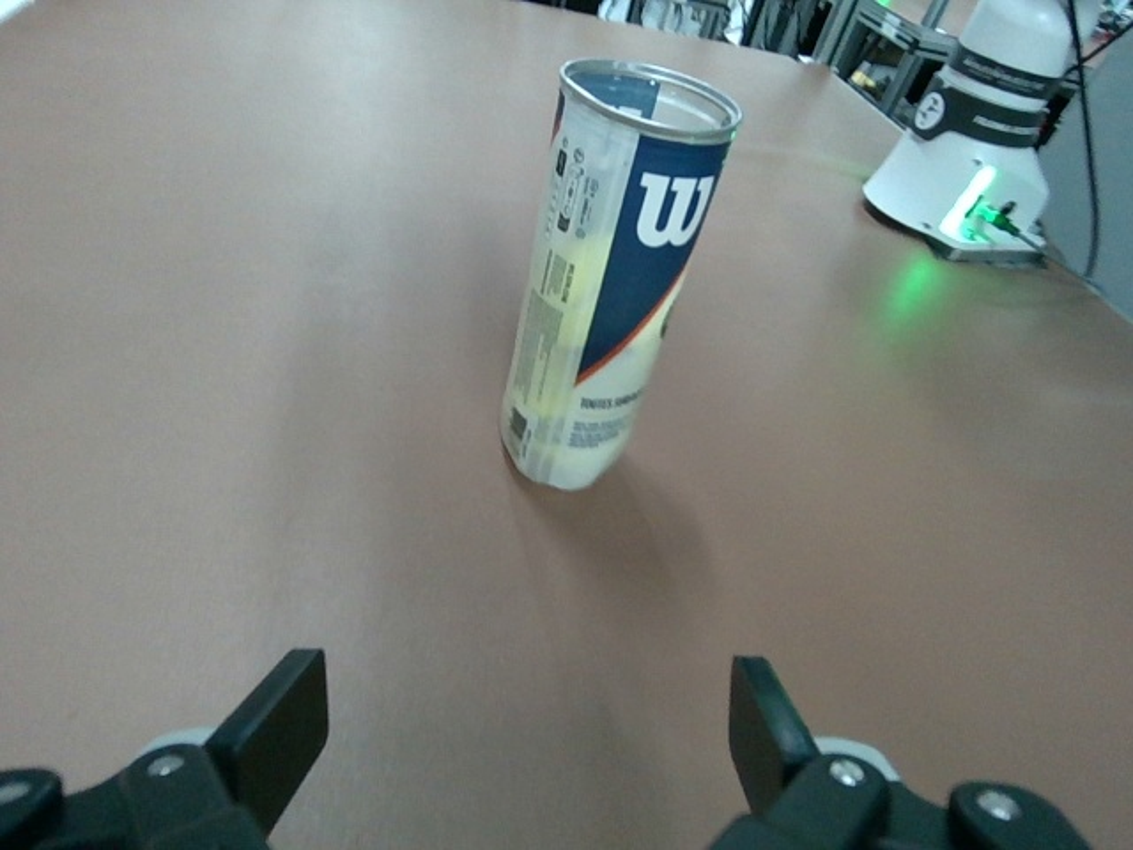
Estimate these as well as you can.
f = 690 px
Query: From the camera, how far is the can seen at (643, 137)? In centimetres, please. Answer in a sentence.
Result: The distance from the camera to the can seen at (643, 137) is 26.4cm.
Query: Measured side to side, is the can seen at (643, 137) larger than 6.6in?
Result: No
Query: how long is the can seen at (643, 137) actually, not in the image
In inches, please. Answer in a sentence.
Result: The overall length of the can seen at (643, 137) works out to 8.4in.
